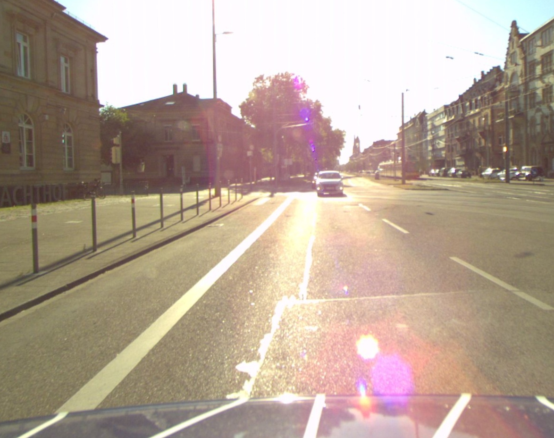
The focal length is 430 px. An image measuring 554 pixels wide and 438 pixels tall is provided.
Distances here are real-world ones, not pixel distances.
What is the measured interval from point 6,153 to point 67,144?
446 cm

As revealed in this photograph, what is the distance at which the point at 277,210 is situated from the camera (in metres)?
18.5

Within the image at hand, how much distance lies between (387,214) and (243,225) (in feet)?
17.5

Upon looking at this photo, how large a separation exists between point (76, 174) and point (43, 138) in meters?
3.93

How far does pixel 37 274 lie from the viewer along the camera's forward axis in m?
7.80

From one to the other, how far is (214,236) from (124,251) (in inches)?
118

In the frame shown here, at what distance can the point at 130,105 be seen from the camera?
56.8 metres

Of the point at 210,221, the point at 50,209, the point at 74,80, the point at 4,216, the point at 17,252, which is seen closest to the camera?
the point at 17,252

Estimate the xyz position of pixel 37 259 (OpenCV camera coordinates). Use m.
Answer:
(-4.62, 0.75, 9.09)

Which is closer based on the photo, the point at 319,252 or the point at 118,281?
the point at 118,281

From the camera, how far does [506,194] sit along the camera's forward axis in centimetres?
2394

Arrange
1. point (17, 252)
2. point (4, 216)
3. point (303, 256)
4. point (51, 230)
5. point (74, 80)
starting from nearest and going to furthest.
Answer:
point (303, 256) → point (17, 252) → point (51, 230) → point (4, 216) → point (74, 80)

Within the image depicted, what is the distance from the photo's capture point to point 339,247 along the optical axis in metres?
9.56

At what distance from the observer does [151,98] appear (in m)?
62.3

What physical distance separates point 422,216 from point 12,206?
17376 mm

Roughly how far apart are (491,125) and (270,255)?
6767cm

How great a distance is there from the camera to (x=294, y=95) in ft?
201

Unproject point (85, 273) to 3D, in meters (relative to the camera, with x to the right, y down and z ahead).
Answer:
(-3.20, 0.89, 7.81)

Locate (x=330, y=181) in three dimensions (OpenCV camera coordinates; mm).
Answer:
(3410, -2377, 26506)

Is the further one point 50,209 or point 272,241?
point 50,209

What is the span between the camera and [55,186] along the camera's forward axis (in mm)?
22811

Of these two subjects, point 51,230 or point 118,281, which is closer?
point 118,281

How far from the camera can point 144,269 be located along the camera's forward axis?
8.29 meters
